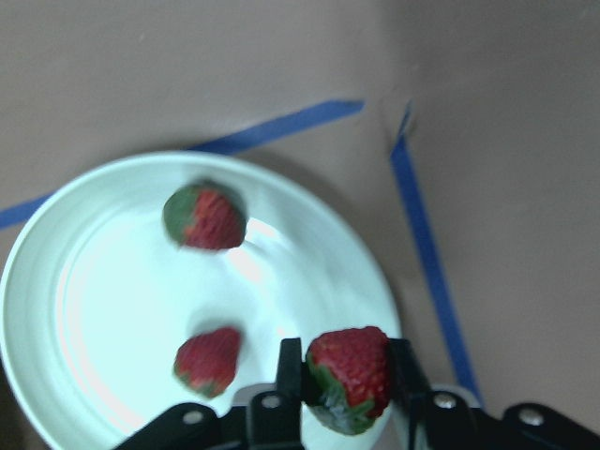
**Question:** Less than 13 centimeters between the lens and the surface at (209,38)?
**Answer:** Nope

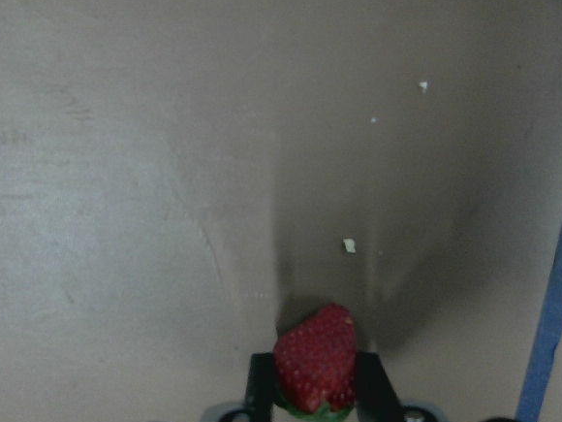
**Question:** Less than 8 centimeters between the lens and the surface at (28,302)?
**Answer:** Nope

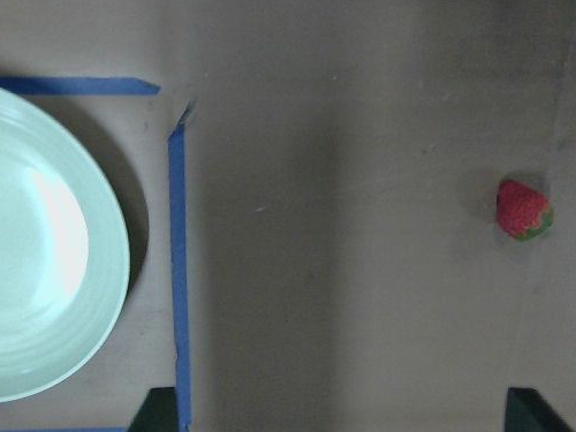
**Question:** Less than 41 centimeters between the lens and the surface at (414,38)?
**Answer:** Yep

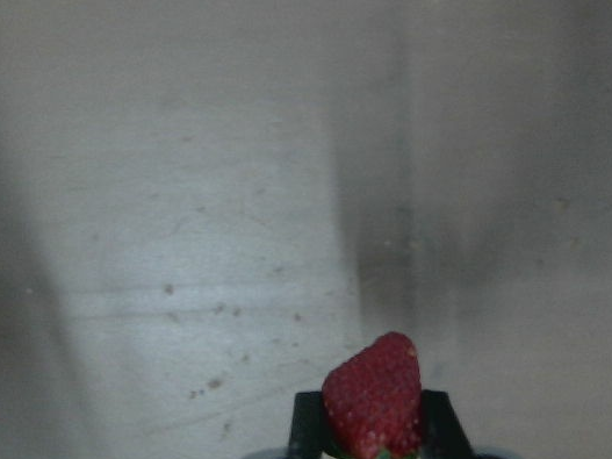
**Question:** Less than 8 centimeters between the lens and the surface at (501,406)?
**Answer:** Nope

